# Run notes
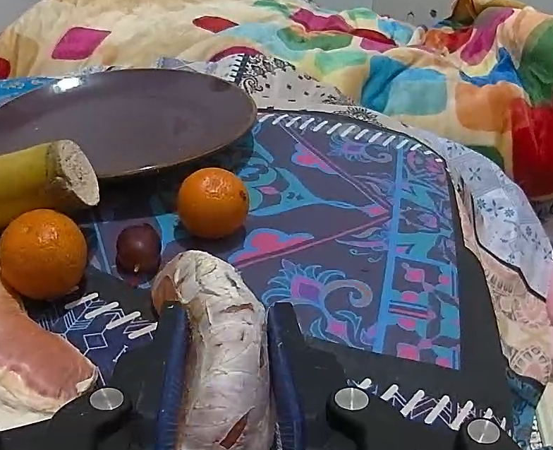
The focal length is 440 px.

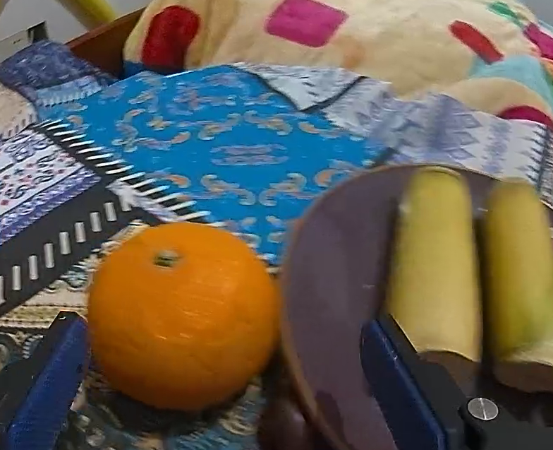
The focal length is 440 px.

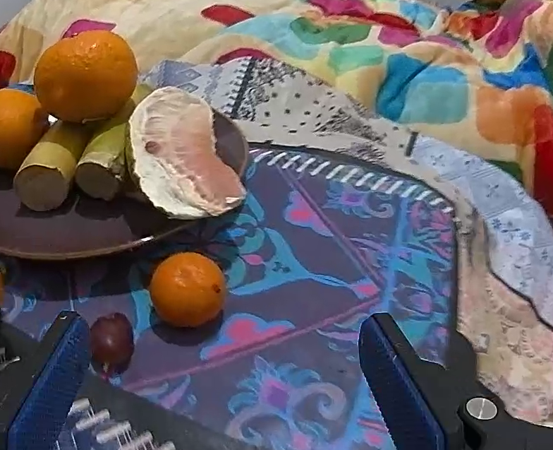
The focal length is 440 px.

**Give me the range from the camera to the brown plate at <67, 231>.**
22.0 centimetres

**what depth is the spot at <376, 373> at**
10.0 centimetres

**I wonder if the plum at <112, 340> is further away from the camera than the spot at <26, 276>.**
no

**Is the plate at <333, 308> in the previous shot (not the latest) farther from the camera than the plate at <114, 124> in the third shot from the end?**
no

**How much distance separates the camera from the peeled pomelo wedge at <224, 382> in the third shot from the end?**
9.7 centimetres

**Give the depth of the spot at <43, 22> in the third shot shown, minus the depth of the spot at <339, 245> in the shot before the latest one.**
44.4 centimetres

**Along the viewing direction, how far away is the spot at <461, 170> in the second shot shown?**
23.6 centimetres

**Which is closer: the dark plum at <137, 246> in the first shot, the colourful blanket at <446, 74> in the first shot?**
the dark plum

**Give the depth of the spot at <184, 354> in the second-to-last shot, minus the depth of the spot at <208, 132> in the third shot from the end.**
-14.8 centimetres

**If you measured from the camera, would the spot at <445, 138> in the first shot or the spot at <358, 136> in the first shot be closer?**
the spot at <358, 136> in the first shot

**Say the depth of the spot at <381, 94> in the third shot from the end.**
55.3 centimetres

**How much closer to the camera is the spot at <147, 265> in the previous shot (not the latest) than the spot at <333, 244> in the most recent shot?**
10.7 centimetres

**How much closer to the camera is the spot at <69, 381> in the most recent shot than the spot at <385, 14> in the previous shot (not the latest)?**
41.7 centimetres

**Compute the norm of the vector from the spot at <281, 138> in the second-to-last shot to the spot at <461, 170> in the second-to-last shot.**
11.1 centimetres

